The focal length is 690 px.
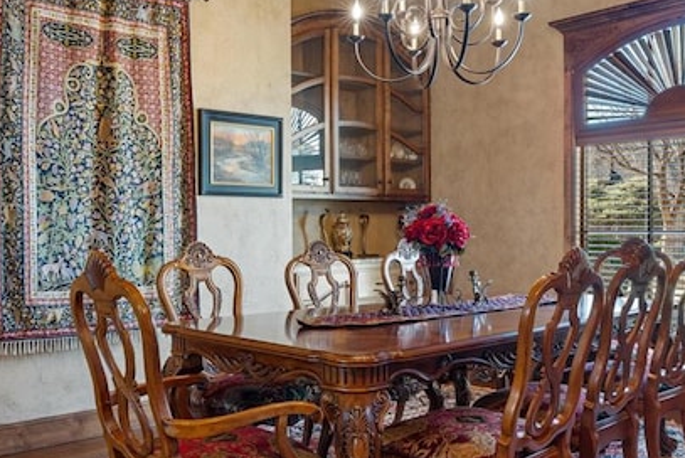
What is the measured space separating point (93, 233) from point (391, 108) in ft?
9.55

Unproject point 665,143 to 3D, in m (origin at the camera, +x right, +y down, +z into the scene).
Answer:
(2.10, -0.55, 4.54)

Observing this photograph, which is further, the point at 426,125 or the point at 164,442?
the point at 426,125

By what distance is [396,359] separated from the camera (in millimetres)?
2020

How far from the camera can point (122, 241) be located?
3807mm

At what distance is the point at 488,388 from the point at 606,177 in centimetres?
168

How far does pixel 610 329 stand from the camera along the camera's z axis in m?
2.29

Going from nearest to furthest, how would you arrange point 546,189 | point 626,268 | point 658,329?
point 626,268, point 658,329, point 546,189

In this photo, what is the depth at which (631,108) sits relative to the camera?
471 cm

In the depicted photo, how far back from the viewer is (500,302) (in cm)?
327

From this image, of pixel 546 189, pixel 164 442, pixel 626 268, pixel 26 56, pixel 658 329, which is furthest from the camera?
pixel 546 189

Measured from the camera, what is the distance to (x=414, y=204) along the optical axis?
5986 millimetres

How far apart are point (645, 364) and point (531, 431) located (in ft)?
2.72

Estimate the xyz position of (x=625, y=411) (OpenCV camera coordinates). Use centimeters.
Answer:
(108, 70, 265)

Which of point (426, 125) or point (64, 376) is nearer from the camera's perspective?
point (64, 376)

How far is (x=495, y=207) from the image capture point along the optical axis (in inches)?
218

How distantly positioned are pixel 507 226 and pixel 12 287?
3575 mm

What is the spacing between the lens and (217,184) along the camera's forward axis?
4259mm

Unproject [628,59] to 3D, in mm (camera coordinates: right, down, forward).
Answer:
(1941, -1147, 4730)

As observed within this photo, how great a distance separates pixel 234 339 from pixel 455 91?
402cm

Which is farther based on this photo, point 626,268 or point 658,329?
point 658,329

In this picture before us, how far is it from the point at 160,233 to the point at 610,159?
3.07 metres

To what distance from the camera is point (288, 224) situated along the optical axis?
15.2ft
